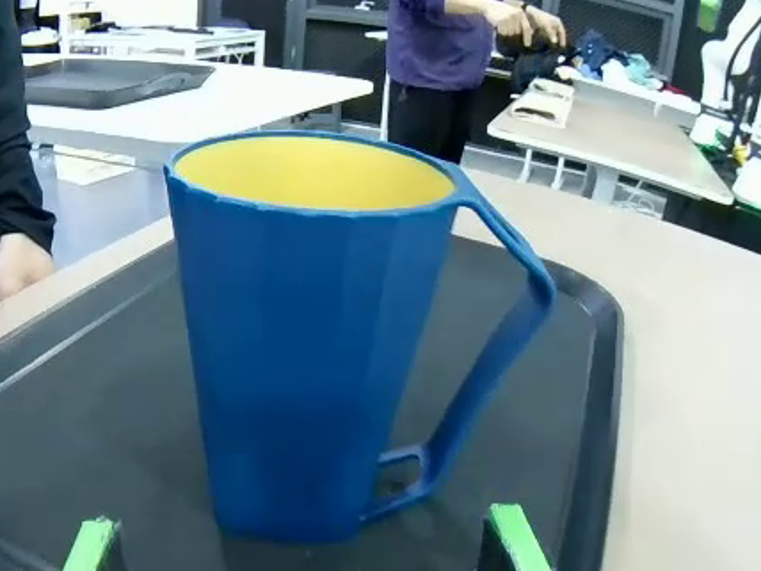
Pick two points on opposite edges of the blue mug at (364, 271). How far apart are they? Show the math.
True size ≈ 12.6 cm
Edges: (346, 136), (398, 507)
Size in pixels = sqrt((398 - 346)^2 + (507 - 136)^2) = 375 px
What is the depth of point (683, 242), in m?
0.515
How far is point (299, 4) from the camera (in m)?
4.433
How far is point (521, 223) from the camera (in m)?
0.507
